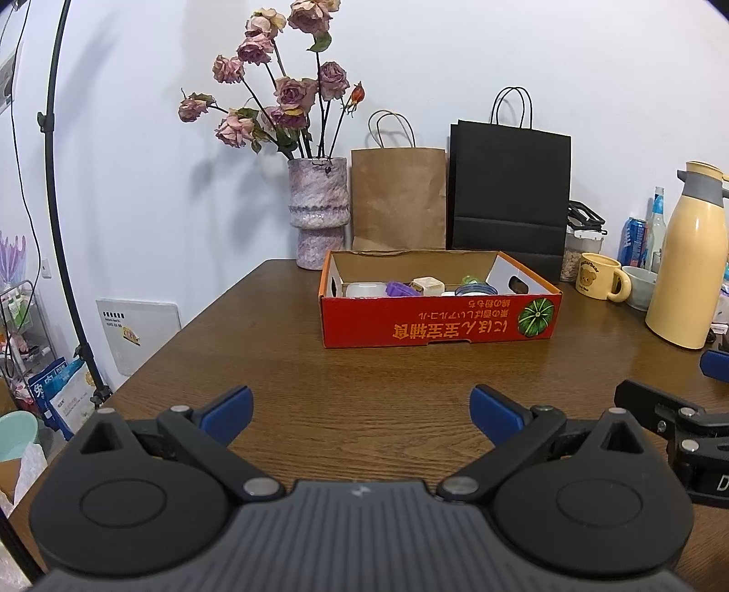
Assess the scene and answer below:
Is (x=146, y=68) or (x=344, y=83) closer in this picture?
(x=344, y=83)

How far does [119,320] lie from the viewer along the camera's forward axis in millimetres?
1013

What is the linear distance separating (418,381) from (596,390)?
22.1cm

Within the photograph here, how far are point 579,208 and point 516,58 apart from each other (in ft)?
1.297

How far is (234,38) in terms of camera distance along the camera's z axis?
633 millimetres

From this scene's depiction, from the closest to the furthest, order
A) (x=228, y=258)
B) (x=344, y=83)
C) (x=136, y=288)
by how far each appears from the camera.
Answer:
(x=344, y=83), (x=228, y=258), (x=136, y=288)

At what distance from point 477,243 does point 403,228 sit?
16.2 centimetres

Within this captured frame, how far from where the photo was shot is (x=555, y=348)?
42.0 cm

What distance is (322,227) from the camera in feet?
2.248

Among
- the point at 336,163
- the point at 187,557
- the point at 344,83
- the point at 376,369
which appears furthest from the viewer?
the point at 336,163

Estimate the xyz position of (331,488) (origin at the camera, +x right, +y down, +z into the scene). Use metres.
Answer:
(-0.006, 0.036, 0.059)

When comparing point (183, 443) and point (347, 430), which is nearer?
point (183, 443)

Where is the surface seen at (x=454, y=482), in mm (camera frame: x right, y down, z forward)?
(19, 37, 62)

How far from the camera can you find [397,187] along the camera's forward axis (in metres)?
0.696

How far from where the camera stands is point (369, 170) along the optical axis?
0.706 meters

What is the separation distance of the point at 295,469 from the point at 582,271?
664 millimetres

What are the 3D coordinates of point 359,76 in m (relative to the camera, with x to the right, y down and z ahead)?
(-0.007, -0.527, 0.659)

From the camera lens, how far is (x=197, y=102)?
22.23 inches

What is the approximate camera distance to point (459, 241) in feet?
2.202

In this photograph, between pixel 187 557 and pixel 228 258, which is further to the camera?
pixel 228 258

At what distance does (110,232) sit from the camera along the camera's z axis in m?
0.892

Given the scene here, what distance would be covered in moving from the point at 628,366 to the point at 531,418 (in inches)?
16.38

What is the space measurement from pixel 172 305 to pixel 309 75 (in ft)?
2.551
